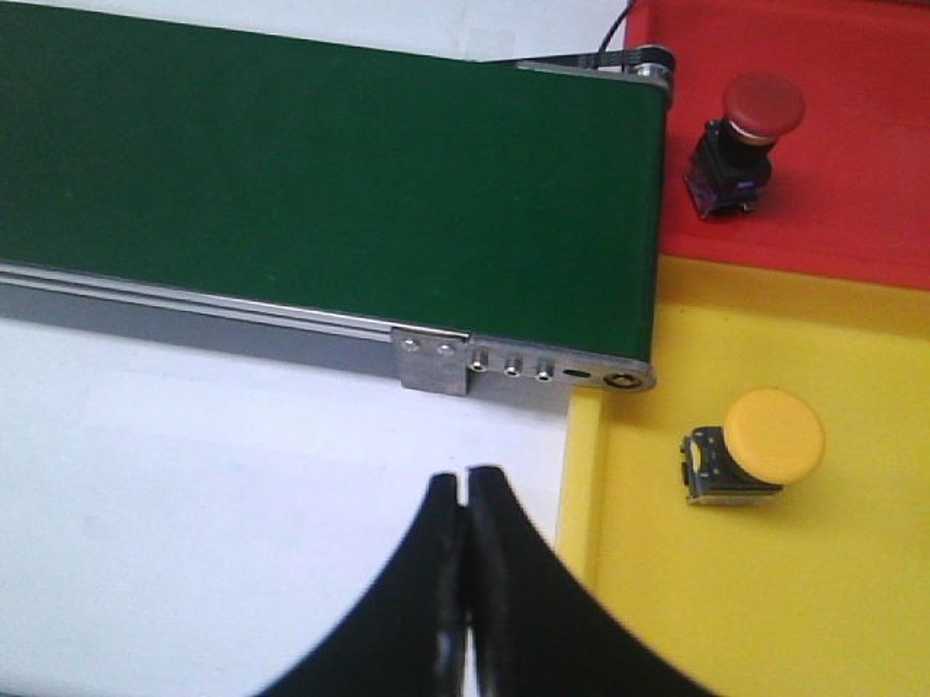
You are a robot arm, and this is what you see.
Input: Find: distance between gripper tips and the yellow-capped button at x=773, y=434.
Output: around 7.8 inches
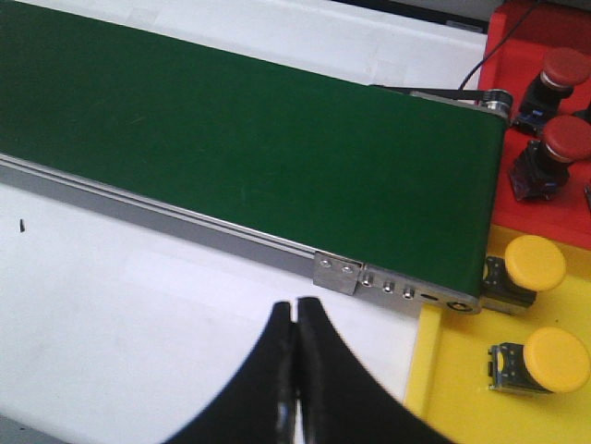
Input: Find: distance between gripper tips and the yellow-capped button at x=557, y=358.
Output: around 8.8 inches
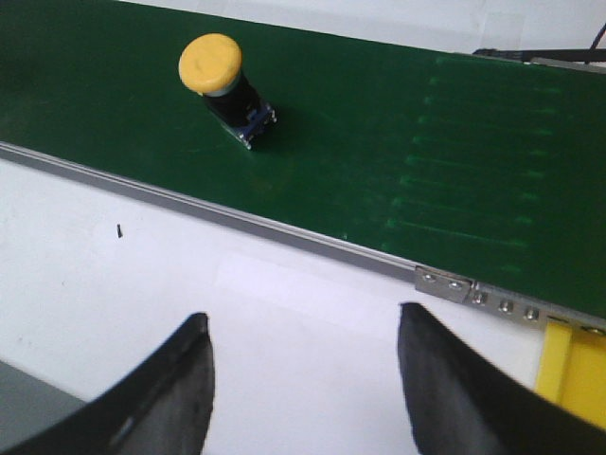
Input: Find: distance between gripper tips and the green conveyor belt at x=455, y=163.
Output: around 8.4 inches
